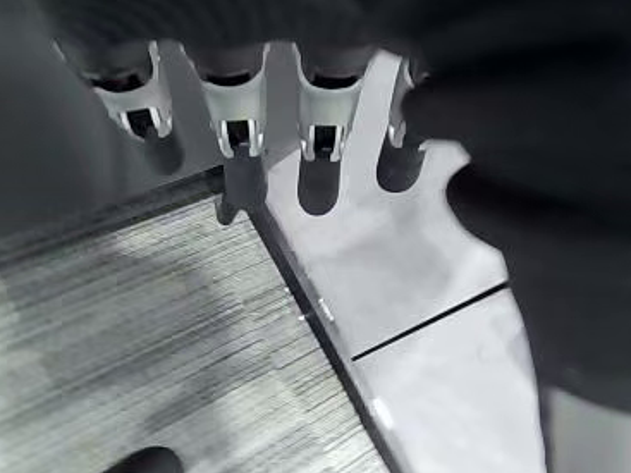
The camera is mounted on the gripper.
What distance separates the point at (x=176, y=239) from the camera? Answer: 26.6 inches
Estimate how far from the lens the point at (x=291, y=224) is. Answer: 28.5 inches
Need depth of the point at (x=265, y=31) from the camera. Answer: 3.5 inches
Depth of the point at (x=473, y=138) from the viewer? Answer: 2.8 inches
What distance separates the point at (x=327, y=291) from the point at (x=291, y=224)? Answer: 4.1 inches
